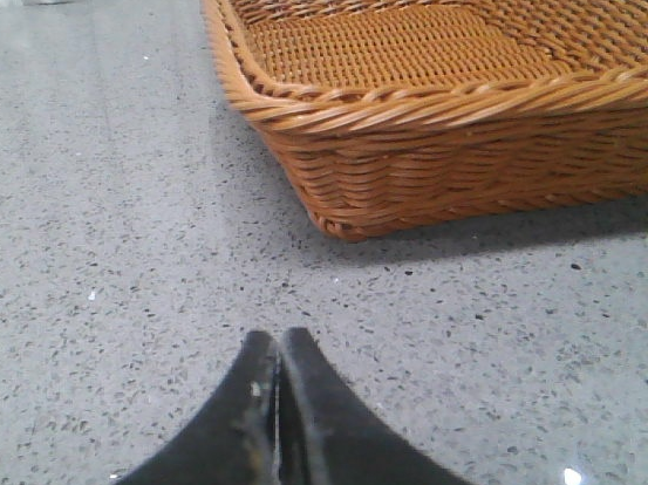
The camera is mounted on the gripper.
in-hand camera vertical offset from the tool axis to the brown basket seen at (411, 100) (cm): up: 4.9
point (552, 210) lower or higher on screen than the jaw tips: higher
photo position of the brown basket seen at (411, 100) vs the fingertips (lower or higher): higher
